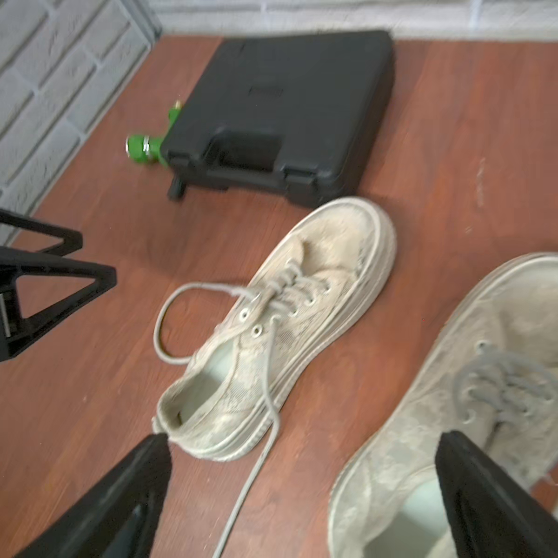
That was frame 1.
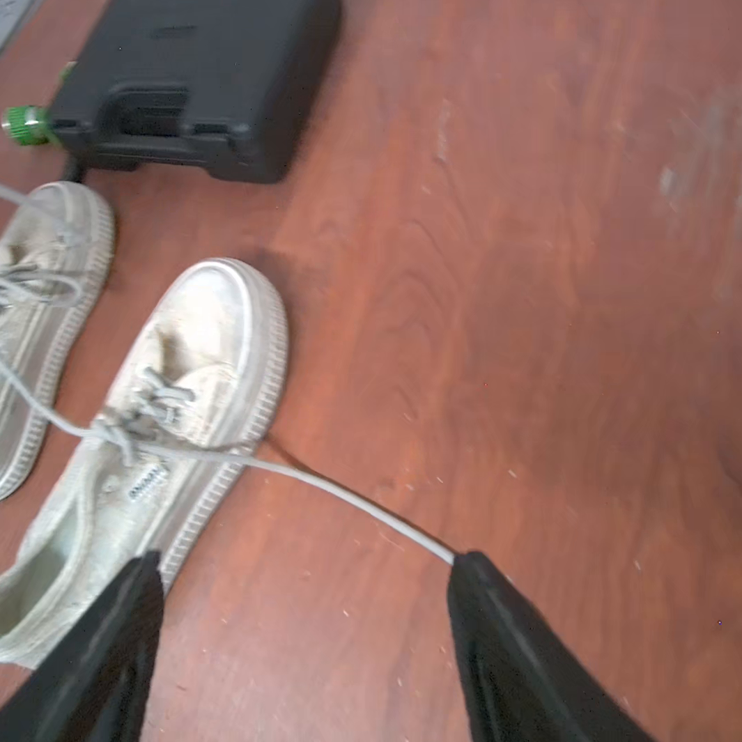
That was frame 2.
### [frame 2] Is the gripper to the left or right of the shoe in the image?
right

